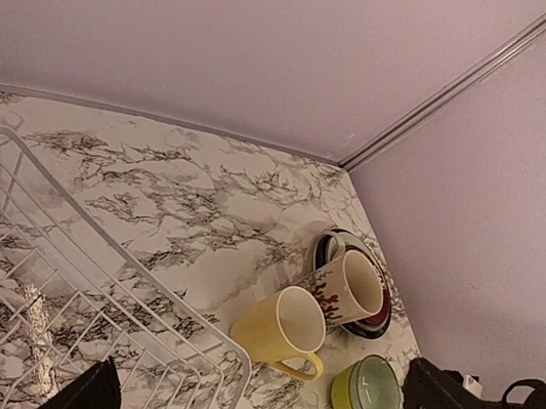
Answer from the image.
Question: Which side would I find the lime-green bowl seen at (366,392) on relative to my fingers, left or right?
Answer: right

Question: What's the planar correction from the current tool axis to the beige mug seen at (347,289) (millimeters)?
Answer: 108 to the right and 174 down

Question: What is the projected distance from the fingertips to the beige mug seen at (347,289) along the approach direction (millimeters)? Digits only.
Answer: 261

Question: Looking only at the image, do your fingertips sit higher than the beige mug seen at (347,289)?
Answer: no

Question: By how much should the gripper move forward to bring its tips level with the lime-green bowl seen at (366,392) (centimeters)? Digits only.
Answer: 22

